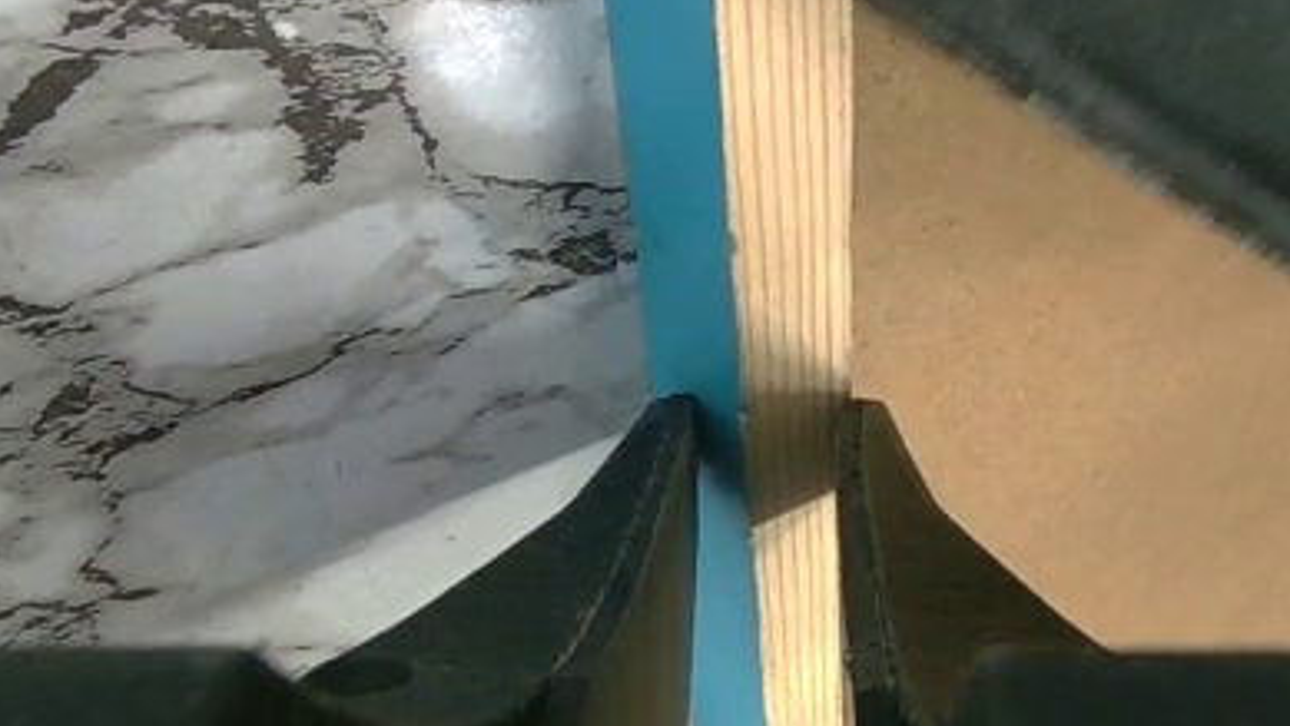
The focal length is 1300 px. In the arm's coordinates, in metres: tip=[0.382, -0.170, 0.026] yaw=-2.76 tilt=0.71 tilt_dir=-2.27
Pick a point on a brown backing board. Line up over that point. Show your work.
Brown backing board: pixel (1195, 449)
Where the gripper would land: (768, 429)
Gap right in the image ≈ 0.094 m
Gap up in the image ≈ -0.054 m
Image right, in the arm's axes = (cos(yaw), sin(yaw)) = (cos(-2.76), sin(-2.76)) = (-0.928, -0.372)
Image up, in the arm's axes = (-sin(yaw), cos(yaw)) = (0.372, -0.928)
Move = gap right × image right + gap up × image up = 0.094 × (-0.928, -0.372) + (-0.054) × (0.372, -0.928) = (-0.107, 0.015) m
Target = tip + move = (0.382, -0.170) + (-0.107, 0.015) = (0.275, -0.155) m
Distance to move = √((-0.107)² + 0.015²) = 0.108 m
Already lined up (within 0.02 m)? 0.108 ≥ 0.02, so no
